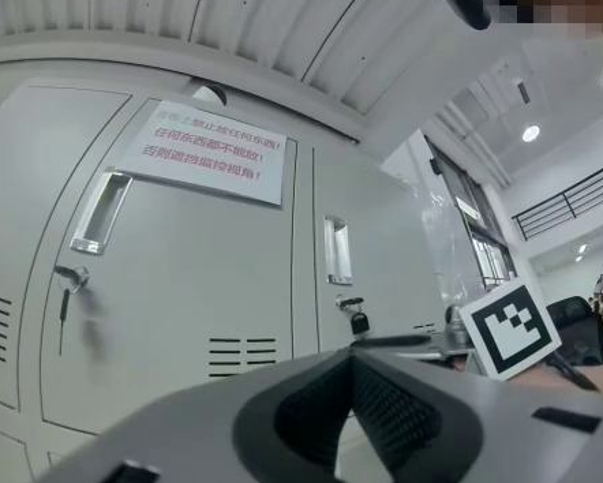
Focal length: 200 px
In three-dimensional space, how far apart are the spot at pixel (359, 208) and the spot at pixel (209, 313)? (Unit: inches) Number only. 10.9
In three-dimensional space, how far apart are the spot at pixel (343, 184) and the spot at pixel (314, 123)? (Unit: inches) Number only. 41.2
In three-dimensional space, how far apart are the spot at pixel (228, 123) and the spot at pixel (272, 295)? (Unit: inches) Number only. 10.8
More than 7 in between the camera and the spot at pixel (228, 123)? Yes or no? Yes.
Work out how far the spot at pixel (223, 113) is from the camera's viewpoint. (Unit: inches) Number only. 12.4
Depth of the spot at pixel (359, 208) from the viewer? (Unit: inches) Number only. 13.7
